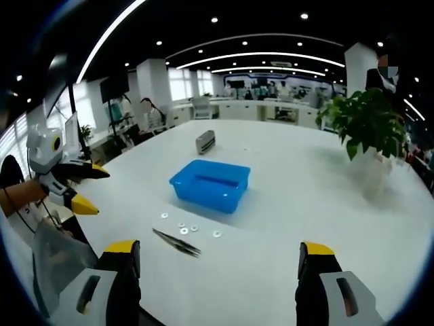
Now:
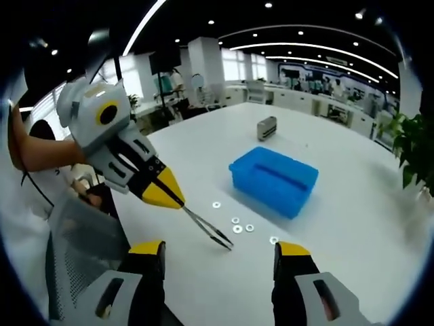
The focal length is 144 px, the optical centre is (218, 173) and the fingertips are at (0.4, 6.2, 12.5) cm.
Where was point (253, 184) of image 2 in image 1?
[194, 192]
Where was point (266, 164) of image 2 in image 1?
[204, 173]
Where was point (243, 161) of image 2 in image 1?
[183, 174]
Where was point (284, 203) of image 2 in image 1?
[222, 202]
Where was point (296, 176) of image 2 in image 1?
[230, 178]
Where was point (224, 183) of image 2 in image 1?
[169, 196]
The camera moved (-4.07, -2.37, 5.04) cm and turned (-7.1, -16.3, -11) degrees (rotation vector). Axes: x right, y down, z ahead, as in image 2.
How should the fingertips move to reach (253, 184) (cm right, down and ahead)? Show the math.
In image 1: (194, 192)
Lens distortion: too large to triangulate
Depth by eye ≈ 26.6 cm
Right of the camera ≈ 6.7 cm
Down from the camera ≈ 2.0 cm
Offset = (right, down, depth) - fingertips = (6.7, 2.0, 26.6) - (0.4, 6.2, 12.5) = (6.3, -4.2, 14.1) cm
Between the fingers? no
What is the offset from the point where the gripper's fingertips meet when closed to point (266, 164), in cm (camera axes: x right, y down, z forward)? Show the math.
In image 1: (204, 173)
Lens distortion: too large to triangulate
Depth by eye ≈ 35.2 cm
Right of the camera ≈ 12.3 cm
Down from the camera ≈ -2.3 cm
Offset = (right, down, depth) - fingertips = (12.3, -2.3, 35.2) - (0.4, 6.2, 12.5) = (11.9, -8.5, 22.7) cm
Between the fingers? no
